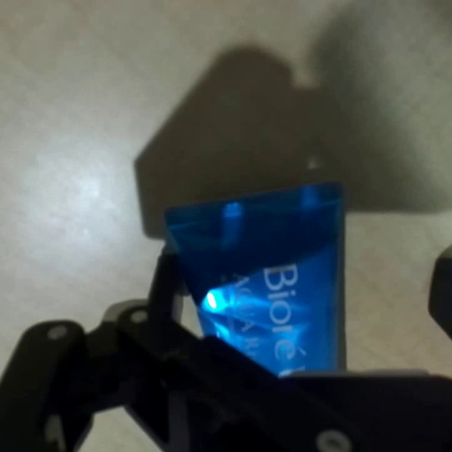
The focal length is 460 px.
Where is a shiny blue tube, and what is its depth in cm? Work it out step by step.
Location: (257, 243)
Edge pixels: (192, 293), (341, 275)
Span in pixels = sqrt((341 - 192)**2 + (293 - 275)**2) = 150 px
True span ~ 4.6 cm
Distance from the camera = focal length * true span / span in pixels = 460 * 4.6 / 150 = 14.1 cm
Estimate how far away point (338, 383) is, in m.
0.095
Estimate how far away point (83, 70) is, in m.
0.129
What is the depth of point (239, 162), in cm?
14.1
